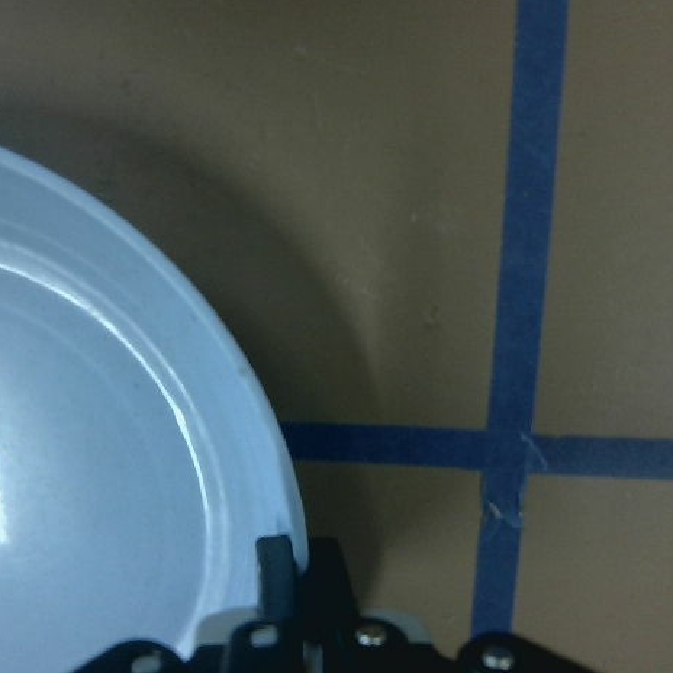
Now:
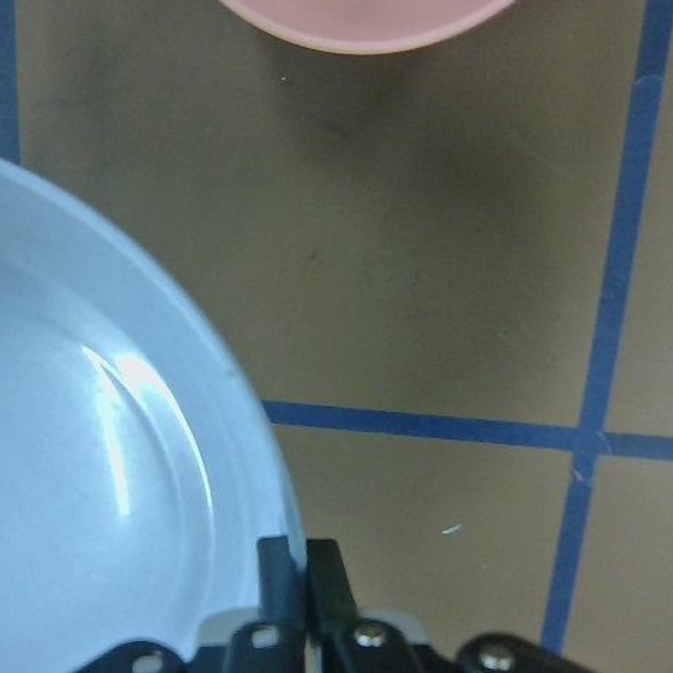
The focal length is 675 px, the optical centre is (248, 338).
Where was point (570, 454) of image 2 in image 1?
[478, 476]
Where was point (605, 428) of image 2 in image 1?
[534, 430]
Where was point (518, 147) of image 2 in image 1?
out of view
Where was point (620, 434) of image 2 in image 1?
[559, 438]
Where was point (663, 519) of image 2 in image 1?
[642, 576]
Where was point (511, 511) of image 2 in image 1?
[392, 568]
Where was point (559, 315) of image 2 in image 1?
[440, 242]
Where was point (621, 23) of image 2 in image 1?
out of view
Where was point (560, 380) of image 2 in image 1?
[452, 353]
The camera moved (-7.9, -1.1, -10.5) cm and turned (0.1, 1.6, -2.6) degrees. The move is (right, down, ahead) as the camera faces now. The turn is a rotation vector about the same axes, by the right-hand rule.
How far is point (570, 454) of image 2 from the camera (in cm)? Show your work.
Same point in image 1: (478, 476)
Lens distortion: small
With the camera's turn undone = (478, 476) rotated by (-0.1, -1.6, 2.6) degrees = (451, 486)
Shift in x = 451 - 570 = -119 px
Pixels from centre = 451 - 248 = 203 px
Depth = (focal length · move right - pixels from centre · move ahead) / shift = (675 · (-7.9) - 203 · (-10.5)) / (-119) = (-5332.5 - (-2131.5)) / (-119) = -3201 / (-119) = 26.9 cm
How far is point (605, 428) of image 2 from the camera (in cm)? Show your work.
Same point in image 1: (534, 430)
Lens distortion: small
With the camera's turn undone = (534, 430) rotated by (-0.1, -1.6, 2.6) degrees = (508, 442)
Shift in x = 508 - 605 = -97 px
Pixels from centre = 508 - 248 = 260 px
Depth = (focal length · move right - pixels from centre · move ahead) / shift = (675 · (-7.9) - 260 · (-10.5)) / (-97) = (-5332.5 - (-2730)) / (-97) = -2602.5 / (-97) = 26.8 cm
